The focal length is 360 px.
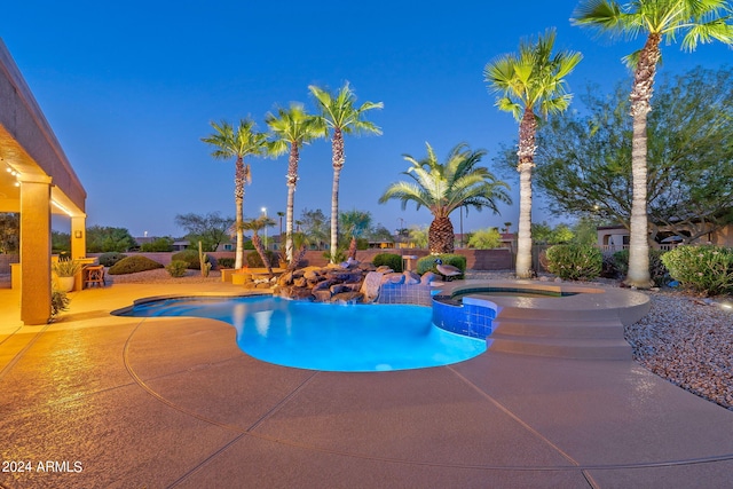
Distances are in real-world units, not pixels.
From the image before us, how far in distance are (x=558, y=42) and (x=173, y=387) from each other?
15252 mm

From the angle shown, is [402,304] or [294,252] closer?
[402,304]

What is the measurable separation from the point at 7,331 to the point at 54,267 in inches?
252

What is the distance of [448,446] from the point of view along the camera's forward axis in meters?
2.46

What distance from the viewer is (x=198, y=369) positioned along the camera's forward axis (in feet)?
13.2

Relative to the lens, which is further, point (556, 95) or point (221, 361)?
point (556, 95)

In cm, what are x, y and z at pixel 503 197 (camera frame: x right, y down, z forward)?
(620, -213, 1619)

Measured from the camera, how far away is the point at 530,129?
524 inches

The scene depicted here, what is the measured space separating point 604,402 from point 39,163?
8244mm

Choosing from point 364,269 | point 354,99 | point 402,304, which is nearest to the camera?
point 402,304

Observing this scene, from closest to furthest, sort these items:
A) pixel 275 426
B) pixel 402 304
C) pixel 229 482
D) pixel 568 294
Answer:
pixel 229 482 < pixel 275 426 < pixel 568 294 < pixel 402 304

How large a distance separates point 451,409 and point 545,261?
15.6 meters

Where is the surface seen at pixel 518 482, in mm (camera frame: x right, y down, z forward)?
(884, 1387, 2082)

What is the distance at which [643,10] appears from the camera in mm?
9992

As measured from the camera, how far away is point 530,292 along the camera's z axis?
8602 millimetres

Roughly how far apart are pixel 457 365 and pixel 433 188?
12784 mm

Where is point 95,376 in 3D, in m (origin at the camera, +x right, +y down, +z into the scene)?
(-2.91, 1.41, 3.84)

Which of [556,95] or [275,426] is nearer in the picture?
[275,426]

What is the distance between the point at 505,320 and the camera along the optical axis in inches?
208

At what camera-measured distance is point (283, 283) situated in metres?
12.1

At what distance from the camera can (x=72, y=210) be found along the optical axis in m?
13.2

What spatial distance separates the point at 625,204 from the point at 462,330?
52.2ft

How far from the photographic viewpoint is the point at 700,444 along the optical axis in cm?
249
